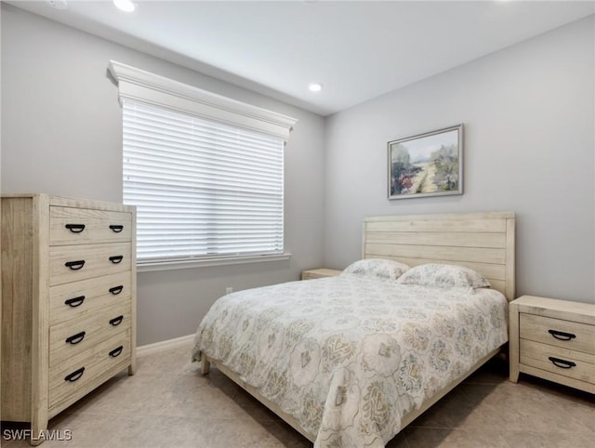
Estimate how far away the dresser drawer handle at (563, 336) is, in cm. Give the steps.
Edges: (547, 331), (576, 337)
Physical size ~ 19.8 cm
Size in pixels = sqrt((576 - 547)**2 + (337 - 331)**2) = 30 px
Focal length ~ 290 px
Distance = focal length * physical size / size in pixels = 290 * 19.8 / 30 = 191.4 cm
